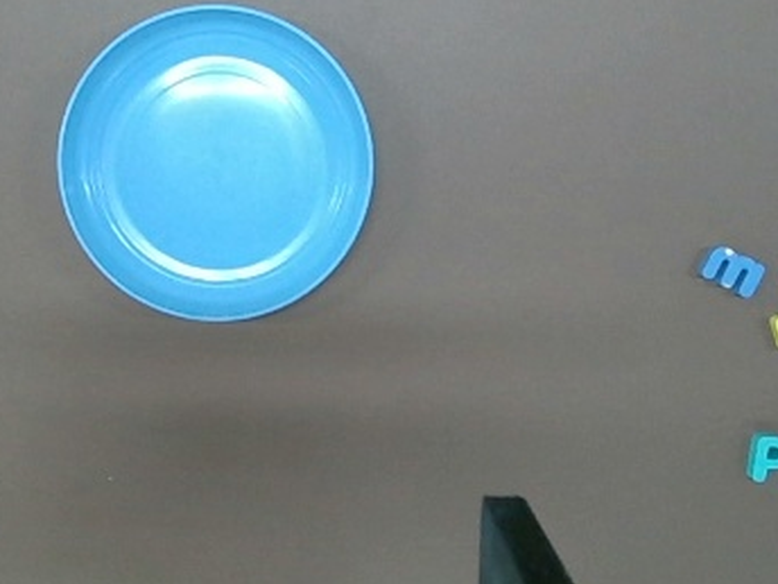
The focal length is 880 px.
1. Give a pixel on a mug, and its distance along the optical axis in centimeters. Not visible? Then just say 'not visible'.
not visible
2. Point to the blue plate. Not visible? Then just say 'not visible'.
(x=213, y=164)
